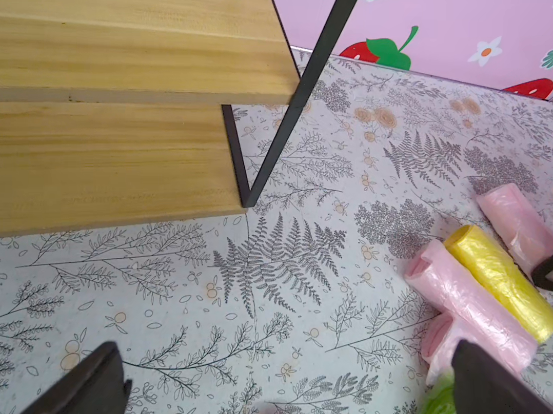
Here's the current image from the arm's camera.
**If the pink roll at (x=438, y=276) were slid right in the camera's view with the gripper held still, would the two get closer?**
no

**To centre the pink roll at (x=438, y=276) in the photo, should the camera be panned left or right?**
right

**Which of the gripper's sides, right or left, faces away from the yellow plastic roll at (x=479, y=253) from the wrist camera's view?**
left

